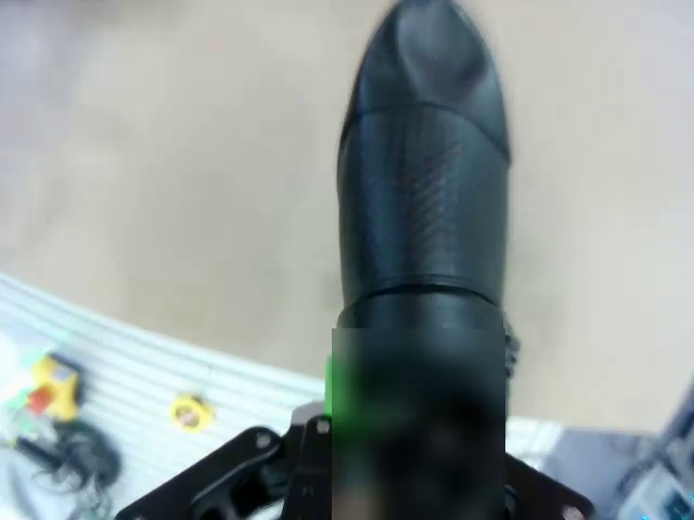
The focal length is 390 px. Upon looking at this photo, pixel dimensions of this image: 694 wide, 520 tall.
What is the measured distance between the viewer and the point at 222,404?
521 mm

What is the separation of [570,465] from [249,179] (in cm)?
191.1

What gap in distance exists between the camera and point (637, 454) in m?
1.47

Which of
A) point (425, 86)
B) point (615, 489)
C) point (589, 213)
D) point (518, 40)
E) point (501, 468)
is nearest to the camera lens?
point (501, 468)

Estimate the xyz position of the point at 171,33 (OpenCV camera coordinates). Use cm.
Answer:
(-15.5, -20.8, 28.3)

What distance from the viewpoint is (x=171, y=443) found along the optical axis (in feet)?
1.79

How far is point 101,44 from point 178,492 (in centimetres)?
39.0

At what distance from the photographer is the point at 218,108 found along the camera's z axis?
29.9cm

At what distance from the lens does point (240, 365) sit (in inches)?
19.84

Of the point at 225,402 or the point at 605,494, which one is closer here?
the point at 225,402

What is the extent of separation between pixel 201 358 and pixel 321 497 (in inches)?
18.59

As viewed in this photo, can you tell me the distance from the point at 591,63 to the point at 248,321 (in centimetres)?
39.5

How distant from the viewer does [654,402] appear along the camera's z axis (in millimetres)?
360

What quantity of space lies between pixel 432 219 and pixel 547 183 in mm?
235

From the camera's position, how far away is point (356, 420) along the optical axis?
0.322 feet

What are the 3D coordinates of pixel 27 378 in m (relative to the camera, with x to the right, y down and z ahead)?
(-0.541, 0.191, 0.491)

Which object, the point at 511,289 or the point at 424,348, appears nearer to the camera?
the point at 424,348

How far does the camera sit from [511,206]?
0.31 m

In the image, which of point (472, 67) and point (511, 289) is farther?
point (511, 289)

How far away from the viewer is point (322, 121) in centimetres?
30.0

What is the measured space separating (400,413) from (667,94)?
1.380 ft

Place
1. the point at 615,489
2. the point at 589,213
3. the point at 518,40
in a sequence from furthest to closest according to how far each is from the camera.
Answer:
the point at 615,489, the point at 589,213, the point at 518,40

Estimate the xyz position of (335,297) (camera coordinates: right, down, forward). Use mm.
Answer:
(-9, 26, 333)
